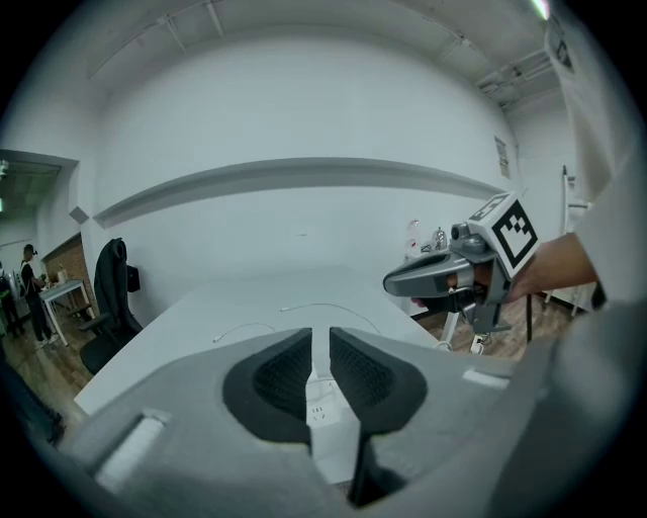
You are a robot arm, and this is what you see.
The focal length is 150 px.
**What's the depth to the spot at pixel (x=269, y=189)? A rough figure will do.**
102 centimetres

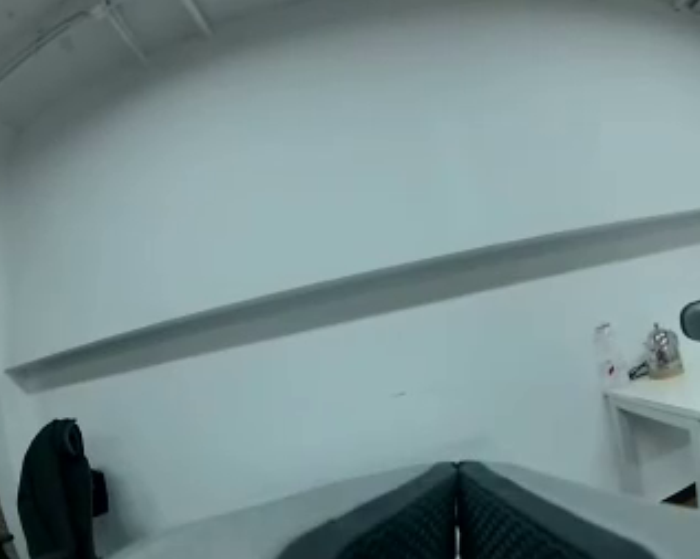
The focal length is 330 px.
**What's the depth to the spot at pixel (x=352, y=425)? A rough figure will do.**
136 centimetres

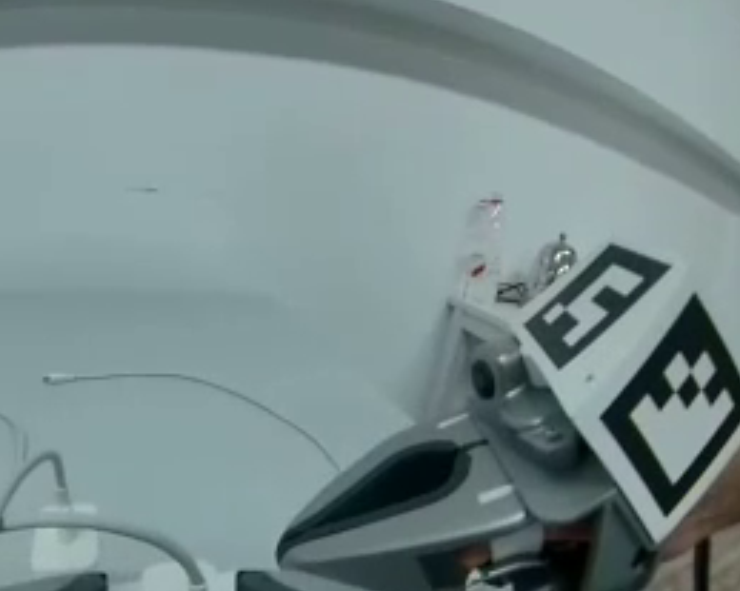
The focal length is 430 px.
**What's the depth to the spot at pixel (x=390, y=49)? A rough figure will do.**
114 centimetres

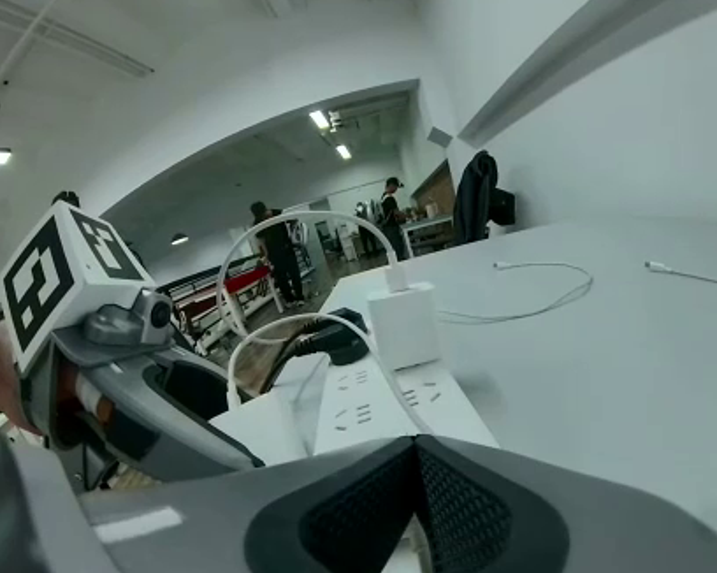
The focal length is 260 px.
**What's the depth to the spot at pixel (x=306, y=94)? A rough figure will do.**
243 centimetres

